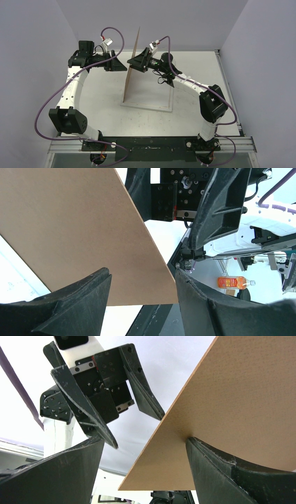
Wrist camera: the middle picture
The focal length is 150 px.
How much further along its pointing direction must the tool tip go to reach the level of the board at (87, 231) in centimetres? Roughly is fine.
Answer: 5
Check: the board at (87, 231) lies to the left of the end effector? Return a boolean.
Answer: True
